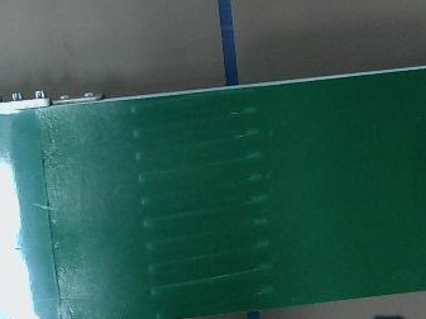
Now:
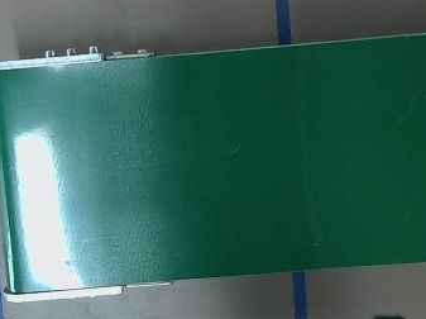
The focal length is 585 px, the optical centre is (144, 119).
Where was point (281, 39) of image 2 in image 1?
[228, 79]
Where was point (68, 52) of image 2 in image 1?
[14, 97]
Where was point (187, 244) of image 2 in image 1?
[139, 288]
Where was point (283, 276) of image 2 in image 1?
[238, 317]
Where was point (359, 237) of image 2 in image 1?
[309, 274]
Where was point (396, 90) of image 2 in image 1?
[339, 128]
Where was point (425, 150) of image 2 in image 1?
[369, 185]
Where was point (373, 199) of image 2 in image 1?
[321, 236]
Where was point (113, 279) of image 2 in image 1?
out of view
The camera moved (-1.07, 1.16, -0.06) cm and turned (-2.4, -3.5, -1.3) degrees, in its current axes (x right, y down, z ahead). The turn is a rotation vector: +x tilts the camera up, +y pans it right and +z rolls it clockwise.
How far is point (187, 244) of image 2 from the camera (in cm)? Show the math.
Same point in image 1: (139, 288)
Lens distortion: small
Corrected for the turn = (139, 288) rotated by (2.4, 3.5, 1.3) degrees = (171, 262)
Shift in y = 262 - 244 = 18 px
Pixels from centre = 262 - 119 = 143 px
Depth = (focal length * move down - pixels from centre * move ahead) / shift = (585 * 1.16 - 143 * (-0.06)) / 18 = (678.6 - (-8.58)) / 18 = 687.18 / 18 = 38.2 cm
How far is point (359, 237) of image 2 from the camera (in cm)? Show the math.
Same point in image 1: (309, 274)
Lens distortion: small
Corrected for the turn = (309, 274) rotated by (2.4, 3.5, 1.3) degrees = (343, 255)
Shift in y = 255 - 237 = 18 px
Pixels from centre = 255 - 119 = 136 px
Depth = (focal length * move down - pixels from centre * move ahead) / shift = (585 * 1.16 - 136 * (-0.06)) / 18 = (678.6 - (-8.16)) / 18 = 686.76 / 18 = 38.2 cm
